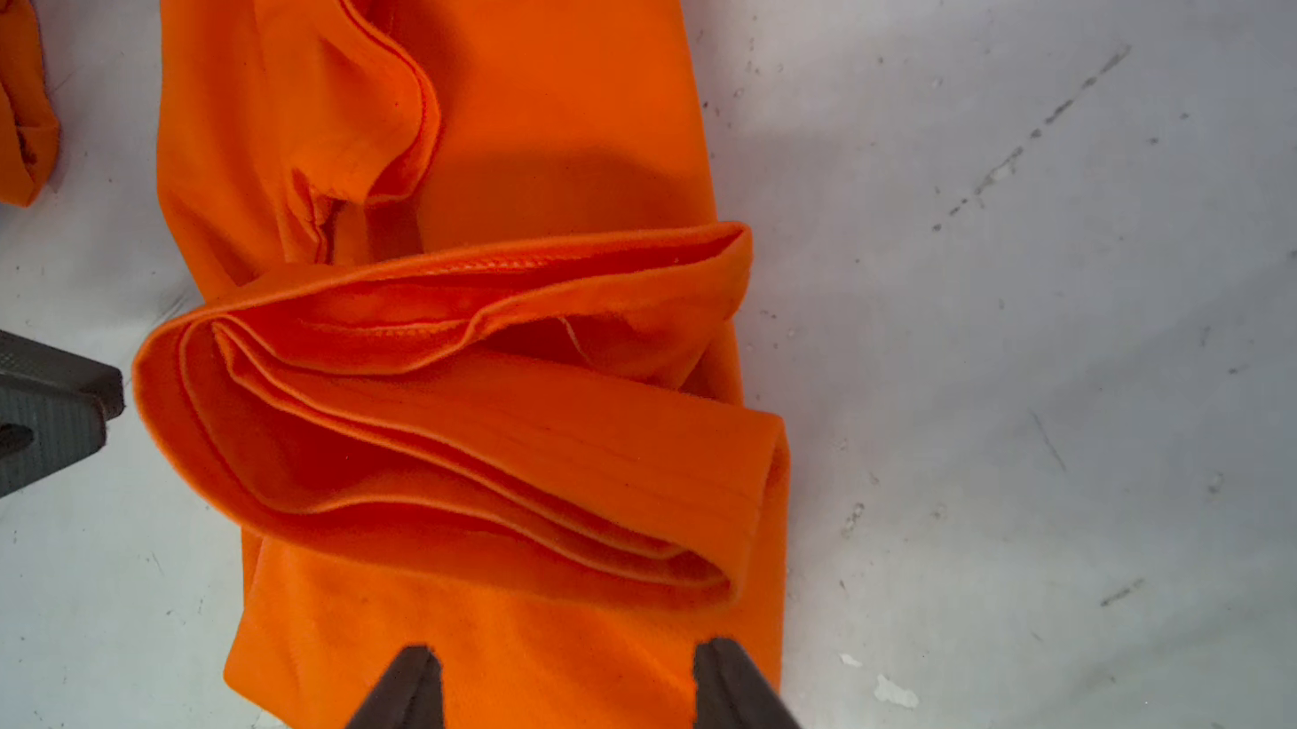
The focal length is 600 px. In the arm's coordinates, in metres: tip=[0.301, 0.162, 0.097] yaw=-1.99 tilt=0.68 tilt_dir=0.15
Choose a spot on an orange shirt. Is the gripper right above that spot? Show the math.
Orange shirt: at (445, 396)
Spot straight below the gripper: (681, 551)
Gap right in the picture ≈ -0.037 m
Gap up in the picture ≈ 0.041 m
Picture right, in the arm's axes = (cos(yaw), sin(yaw)) = (cos(-1.99), sin(-1.99)) = (-0.407, -0.913)
Picture up, in the arm's axes = (-sin(yaw), cos(yaw)) = (0.913, -0.407)
Move = gap right · picture right + gap up · picture up = -0.037 · (-0.407, -0.913) + 0.041 · (0.913, -0.407) = (0.052, 0.017) m
New position = tip + move = (0.301, 0.162) + (0.052, 0.017) = (0.353, 0.179) m
Distance to move = √(0.052² + 0.017²) = 0.055 m
Lined up (within 0.02 m)? 0.055 ≥ 0.02, so no
